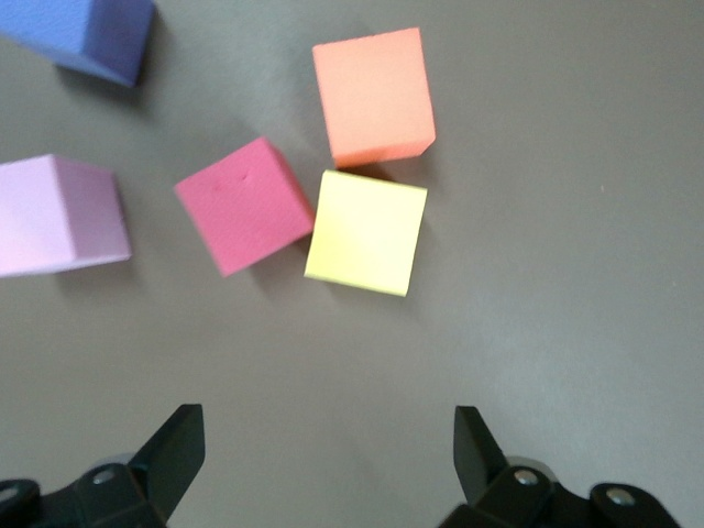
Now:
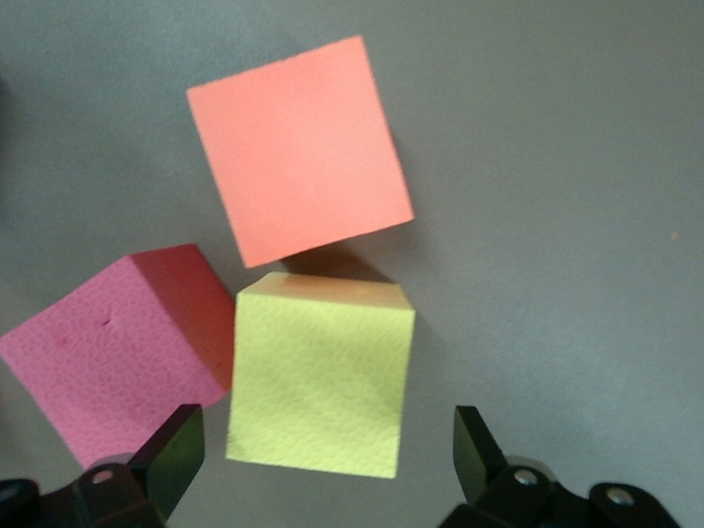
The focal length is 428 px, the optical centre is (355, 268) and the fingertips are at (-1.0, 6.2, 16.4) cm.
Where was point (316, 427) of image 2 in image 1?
[361, 259]
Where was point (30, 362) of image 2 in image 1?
[196, 198]
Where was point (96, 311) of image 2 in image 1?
[238, 171]
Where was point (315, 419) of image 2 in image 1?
[361, 253]
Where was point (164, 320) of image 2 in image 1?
[278, 180]
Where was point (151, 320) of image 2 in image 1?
[270, 179]
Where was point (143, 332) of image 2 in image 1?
[265, 186]
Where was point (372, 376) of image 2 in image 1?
[398, 234]
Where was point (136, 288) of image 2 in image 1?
[265, 158]
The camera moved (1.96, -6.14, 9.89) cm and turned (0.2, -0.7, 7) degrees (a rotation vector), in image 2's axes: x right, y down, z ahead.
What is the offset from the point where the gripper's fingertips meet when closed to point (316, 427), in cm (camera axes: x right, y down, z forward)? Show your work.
Same point in image 1: (361, 259)
Lens distortion: small
With the camera's turn undone = (361, 259) rotated by (-0.2, 0.7, -7) degrees = (365, 260)
Shift in y = 260 − 427 = -167 px
Pixels from centre = 260 − 268 = -8 px
Depth = (focal length × move down − pixels from centre × move ahead) / shift = (428 × (-6.14) − (-8) × 9.89) / (-167) = (-2627.92 − (-79.12)) / (-167) = -2548.8 / (-167) = 15.3 cm
Right of the camera = (x − centre x) × depth / focal length = (316 − 355) × 15.3 / 428 = -1.4 cm
Down from the camera = (y − centre y) × depth / focal length = (427 − 268) × 15.3 / 428 = 5.7 cm
Offset = (right, down, depth) − fingertips = (-1.4, 5.7, 15.3) − (-1.0, 6.2, 16.4) = (-0.4, -0.5, -1.1) cm
If I closed now, would that point be between the fingertips? yes
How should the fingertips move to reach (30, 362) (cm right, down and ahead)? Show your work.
Same point in image 1: (196, 198)
Lens distortion: small
With the camera's turn undone = (196, 198) rotated by (-0.2, 0.7, -7) degrees = (195, 219)
Shift in x = 195 − 30 = 165 px
Pixels from centre = 195 − 355 = -160 px
Depth = (focal length × move right − pixels from centre × move ahead) / shift = (428 × 1.96 − (-160) × 9.89) / 165 = (838.88 − (-1582.4)) / 165 = 2421.28 / 165 = 14.7 cm
Right of the camera ≈ -11.3 cm
Down from the camera ≈ 3.3 cm
Offset = (right, down, depth) − fingertips = (-11.3, 3.3, 14.7) − (-1.0, 6.2, 16.4) = (-10.3, -2.9, -1.7) cm
If I closed now, would that point be between the fingertips? no
